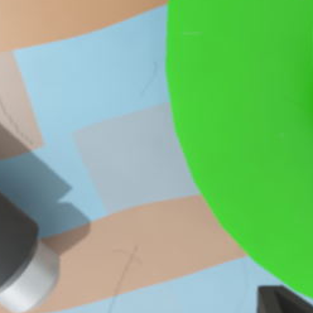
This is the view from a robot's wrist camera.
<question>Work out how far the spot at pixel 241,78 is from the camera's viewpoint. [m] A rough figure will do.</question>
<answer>0.17 m</answer>
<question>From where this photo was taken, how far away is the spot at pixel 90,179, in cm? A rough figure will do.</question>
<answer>19 cm</answer>
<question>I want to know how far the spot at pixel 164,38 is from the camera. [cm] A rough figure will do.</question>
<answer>18 cm</answer>
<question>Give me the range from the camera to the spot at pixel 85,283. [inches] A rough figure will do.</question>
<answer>8 in</answer>
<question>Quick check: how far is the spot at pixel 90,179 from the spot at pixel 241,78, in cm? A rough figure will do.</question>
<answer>5 cm</answer>
